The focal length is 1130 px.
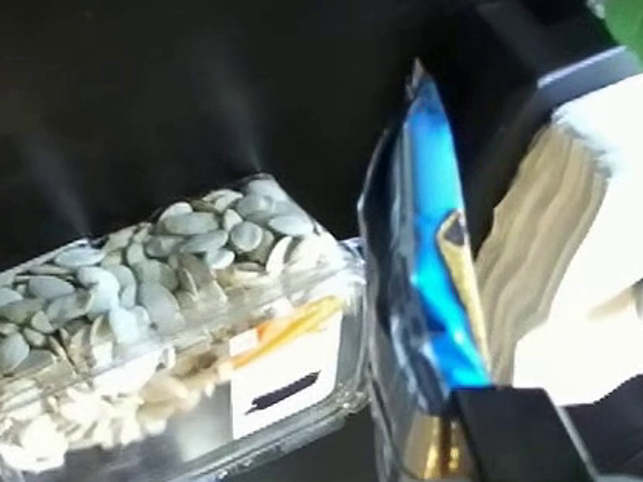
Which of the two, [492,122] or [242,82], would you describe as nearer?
[242,82]

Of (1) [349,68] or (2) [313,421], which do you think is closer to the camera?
(1) [349,68]

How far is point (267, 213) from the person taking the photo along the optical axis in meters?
0.48

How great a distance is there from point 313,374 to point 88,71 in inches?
7.23

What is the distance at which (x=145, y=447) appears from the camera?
1.624ft

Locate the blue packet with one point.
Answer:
(446, 241)

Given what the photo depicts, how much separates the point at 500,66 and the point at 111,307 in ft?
0.61

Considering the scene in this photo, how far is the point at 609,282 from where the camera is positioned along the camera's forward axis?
0.53 metres

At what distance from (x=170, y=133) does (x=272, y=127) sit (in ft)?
0.16

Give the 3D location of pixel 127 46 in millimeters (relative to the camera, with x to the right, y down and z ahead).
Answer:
(-68, -67, 400)

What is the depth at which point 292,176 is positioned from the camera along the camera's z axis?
0.51 m

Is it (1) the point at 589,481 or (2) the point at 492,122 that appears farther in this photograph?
(2) the point at 492,122

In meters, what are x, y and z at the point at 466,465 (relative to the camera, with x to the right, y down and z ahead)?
(0.019, 0.029, 0.146)

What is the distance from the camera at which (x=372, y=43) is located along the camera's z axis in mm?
465

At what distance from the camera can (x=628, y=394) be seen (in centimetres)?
99.4

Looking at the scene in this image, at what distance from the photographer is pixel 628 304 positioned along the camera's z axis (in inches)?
21.85

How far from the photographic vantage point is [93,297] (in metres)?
0.45

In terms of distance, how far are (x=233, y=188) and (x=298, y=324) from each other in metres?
0.07
